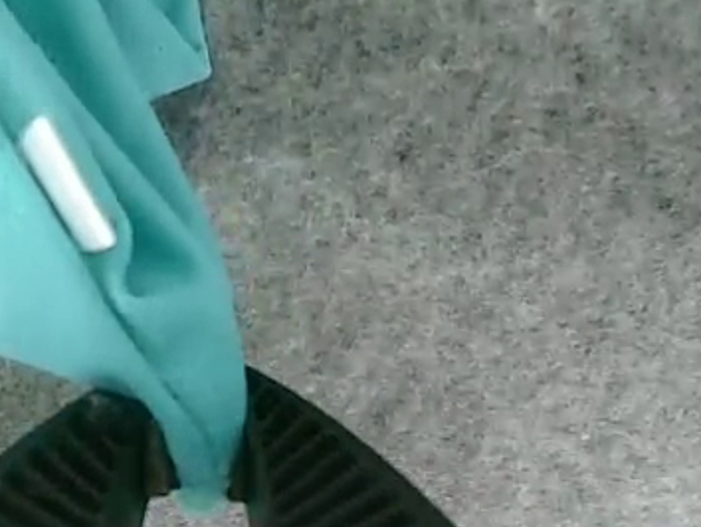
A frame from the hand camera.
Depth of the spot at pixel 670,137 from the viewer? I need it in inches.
The camera is separated from the spot at pixel 670,137 by 7.5 inches.
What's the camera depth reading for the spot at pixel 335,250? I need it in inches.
The z-distance from the camera to the spot at pixel 335,250 is 7.6 inches.
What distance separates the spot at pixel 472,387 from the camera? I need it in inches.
The estimated depth of the spot at pixel 472,387 from the camera is 8.4 inches.
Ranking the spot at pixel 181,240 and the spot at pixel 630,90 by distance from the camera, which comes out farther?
When the spot at pixel 181,240 and the spot at pixel 630,90 are compared by camera distance, the farther is the spot at pixel 630,90.
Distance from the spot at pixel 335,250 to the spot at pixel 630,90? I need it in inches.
Straight-line distance, the spot at pixel 630,90 to the spot at pixel 335,250: 2.7 inches.
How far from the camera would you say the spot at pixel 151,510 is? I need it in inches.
The distance between the lens and the spot at pixel 151,510 is 8.6 inches.
